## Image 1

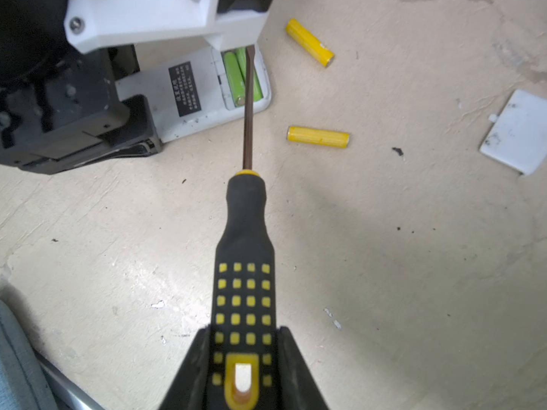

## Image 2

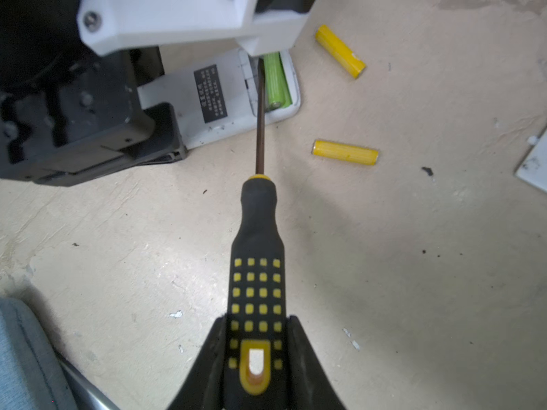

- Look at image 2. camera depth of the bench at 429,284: 16cm
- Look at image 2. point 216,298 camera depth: 17cm
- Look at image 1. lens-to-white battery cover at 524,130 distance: 19cm
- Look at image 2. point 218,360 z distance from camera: 6cm
